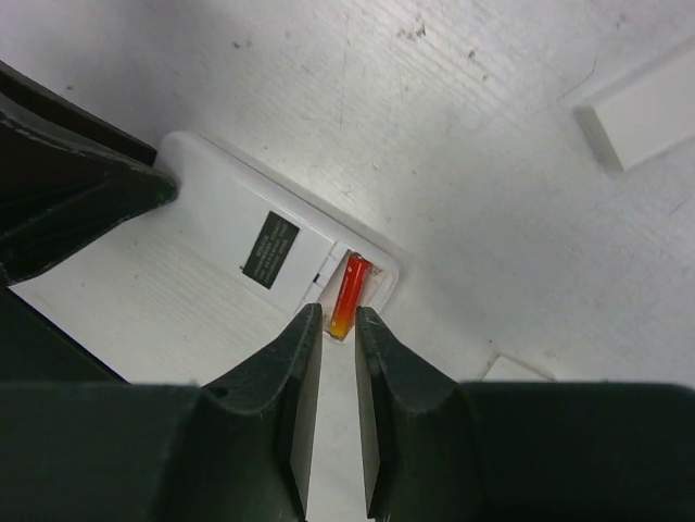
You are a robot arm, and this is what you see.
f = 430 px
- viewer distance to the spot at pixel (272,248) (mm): 213
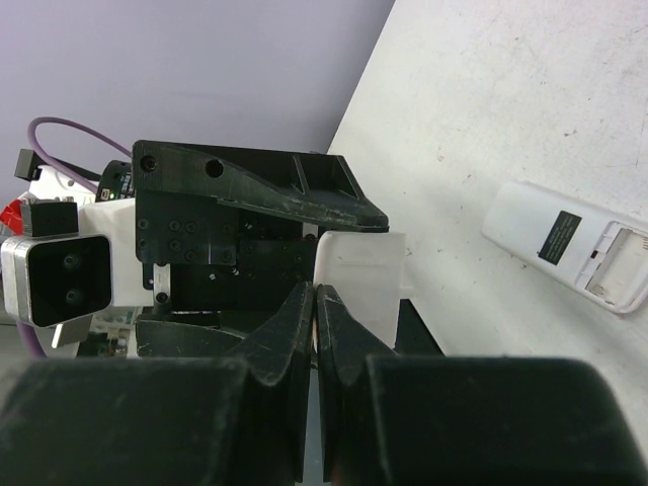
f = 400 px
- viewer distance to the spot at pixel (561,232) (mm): 278
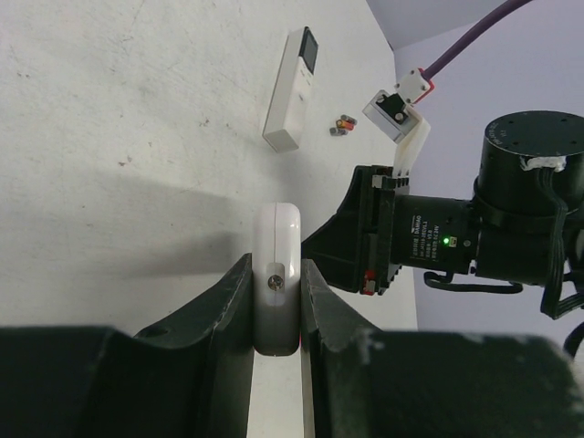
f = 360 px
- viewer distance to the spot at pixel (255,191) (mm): 311
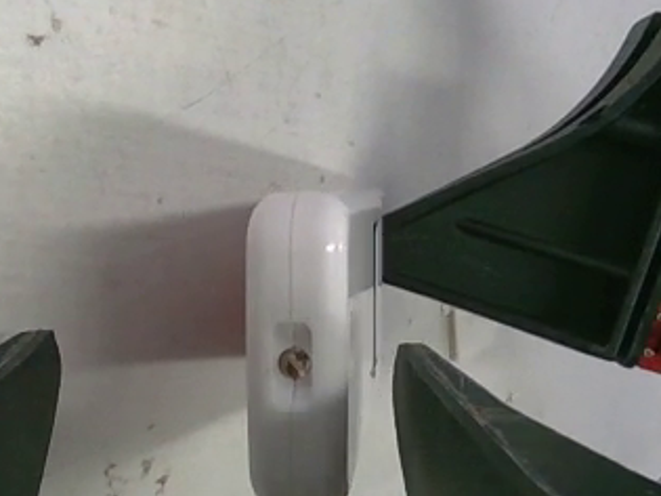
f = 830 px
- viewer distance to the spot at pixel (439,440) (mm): 114
